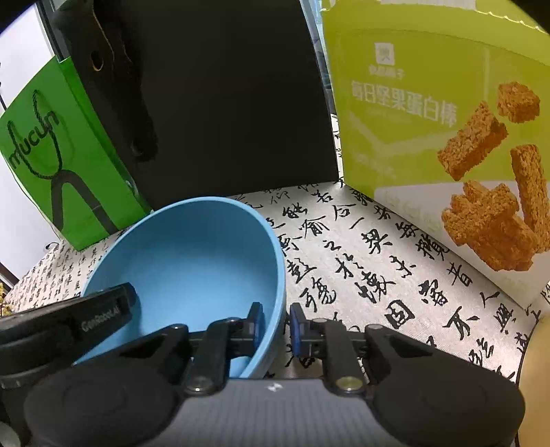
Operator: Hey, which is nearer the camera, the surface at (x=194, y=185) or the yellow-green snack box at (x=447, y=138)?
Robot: Looks like the yellow-green snack box at (x=447, y=138).
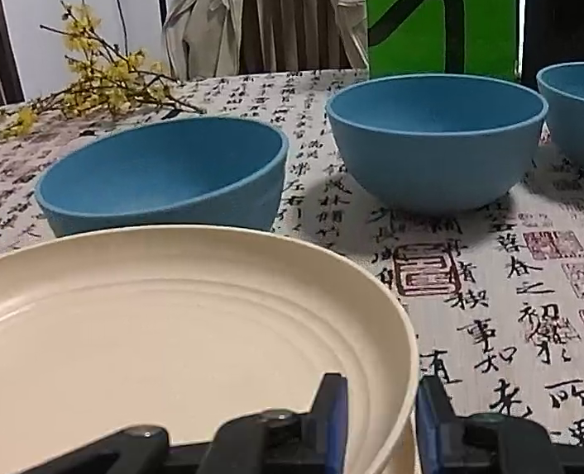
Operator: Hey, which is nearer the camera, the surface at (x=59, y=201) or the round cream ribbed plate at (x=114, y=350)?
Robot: Looks like the round cream ribbed plate at (x=114, y=350).
